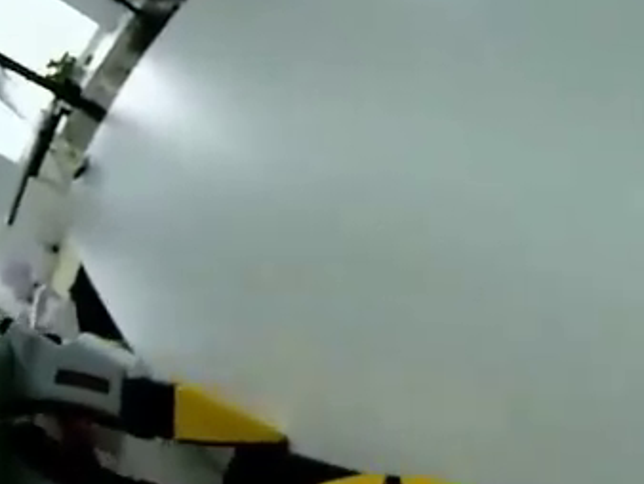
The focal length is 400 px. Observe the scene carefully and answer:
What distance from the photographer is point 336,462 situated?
0.14 meters

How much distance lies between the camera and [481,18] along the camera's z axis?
182mm

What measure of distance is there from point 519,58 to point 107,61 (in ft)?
7.52

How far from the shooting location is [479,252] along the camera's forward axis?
0.14 meters

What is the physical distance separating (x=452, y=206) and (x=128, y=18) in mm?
2342

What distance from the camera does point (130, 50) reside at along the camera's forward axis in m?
1.86

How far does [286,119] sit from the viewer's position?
25.0 cm

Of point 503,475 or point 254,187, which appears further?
point 254,187

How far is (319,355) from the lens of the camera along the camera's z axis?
165 mm

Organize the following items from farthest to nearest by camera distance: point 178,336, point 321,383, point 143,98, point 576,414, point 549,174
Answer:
point 143,98
point 178,336
point 321,383
point 549,174
point 576,414

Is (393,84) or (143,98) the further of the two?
(143,98)

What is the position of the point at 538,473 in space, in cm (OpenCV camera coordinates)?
(6.4, 7.1, 9.5)

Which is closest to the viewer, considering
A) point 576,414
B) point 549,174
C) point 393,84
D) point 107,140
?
point 576,414

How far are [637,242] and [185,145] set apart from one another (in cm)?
34.2

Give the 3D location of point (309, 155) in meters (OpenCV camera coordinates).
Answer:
(-0.008, -0.048, 0.220)

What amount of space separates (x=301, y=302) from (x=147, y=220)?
22.1 cm

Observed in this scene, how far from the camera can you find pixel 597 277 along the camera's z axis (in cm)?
10.6

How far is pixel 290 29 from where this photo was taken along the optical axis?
311mm

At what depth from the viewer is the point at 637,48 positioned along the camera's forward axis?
120mm

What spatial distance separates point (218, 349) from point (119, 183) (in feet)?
1.10

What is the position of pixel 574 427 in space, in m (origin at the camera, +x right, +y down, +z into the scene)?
(0.074, 0.055, 0.094)

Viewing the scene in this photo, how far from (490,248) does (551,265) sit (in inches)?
0.93
